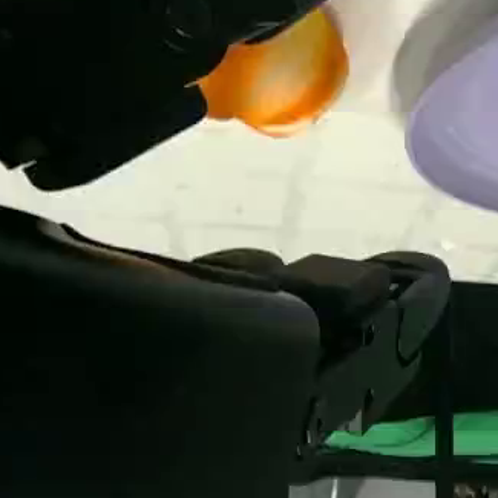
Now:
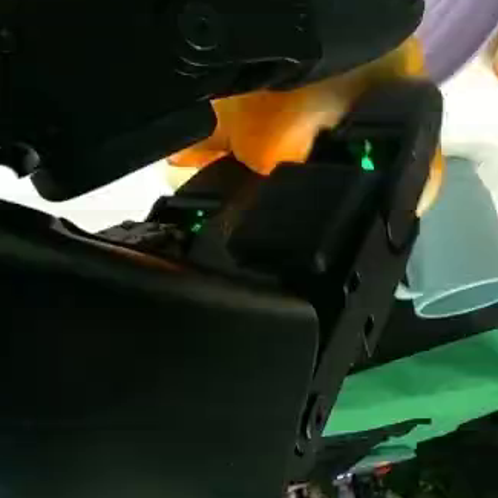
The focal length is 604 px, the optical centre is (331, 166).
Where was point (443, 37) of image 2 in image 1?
out of view
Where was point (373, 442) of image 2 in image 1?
out of view
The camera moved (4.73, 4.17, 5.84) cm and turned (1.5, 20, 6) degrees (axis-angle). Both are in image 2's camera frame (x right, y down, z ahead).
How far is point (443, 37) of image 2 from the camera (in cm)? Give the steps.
In image 1: out of view, so can't triangulate
Depth by eye: about 28.2 cm
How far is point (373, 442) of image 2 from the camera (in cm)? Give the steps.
In image 1: out of view, so can't triangulate
Depth by eye: about 115.8 cm
